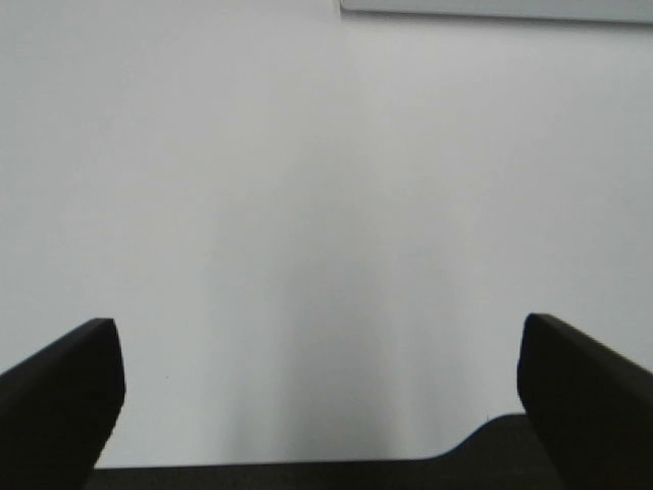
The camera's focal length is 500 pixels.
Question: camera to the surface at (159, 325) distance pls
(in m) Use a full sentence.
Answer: Measured from the camera, the surface at (159, 325) is 0.311 metres away.

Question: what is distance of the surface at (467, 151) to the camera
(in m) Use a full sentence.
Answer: Relative to the camera, the surface at (467, 151) sits at a depth of 0.361 metres.

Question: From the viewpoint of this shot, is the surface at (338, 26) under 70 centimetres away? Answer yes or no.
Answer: yes

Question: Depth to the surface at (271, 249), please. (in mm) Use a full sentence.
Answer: The distance from the camera to the surface at (271, 249) is 331 millimetres.

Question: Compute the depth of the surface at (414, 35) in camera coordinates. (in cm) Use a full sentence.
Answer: The surface at (414, 35) appears at a camera distance of 39.1 centimetres.

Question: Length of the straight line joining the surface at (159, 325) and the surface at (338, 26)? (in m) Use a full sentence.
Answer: The surface at (159, 325) and the surface at (338, 26) are 0.256 metres apart.

